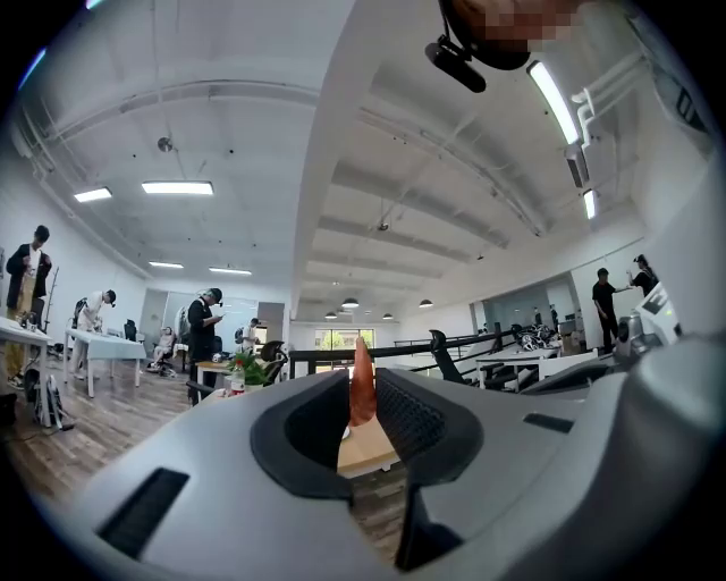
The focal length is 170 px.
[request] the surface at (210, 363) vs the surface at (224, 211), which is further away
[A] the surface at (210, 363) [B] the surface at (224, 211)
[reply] B
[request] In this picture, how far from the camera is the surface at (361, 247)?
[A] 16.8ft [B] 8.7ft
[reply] A
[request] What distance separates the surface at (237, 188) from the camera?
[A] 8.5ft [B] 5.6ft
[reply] A
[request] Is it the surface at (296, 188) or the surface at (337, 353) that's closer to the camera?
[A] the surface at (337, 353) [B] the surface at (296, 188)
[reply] A
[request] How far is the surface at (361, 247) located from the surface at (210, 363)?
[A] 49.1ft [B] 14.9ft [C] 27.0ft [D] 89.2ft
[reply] B
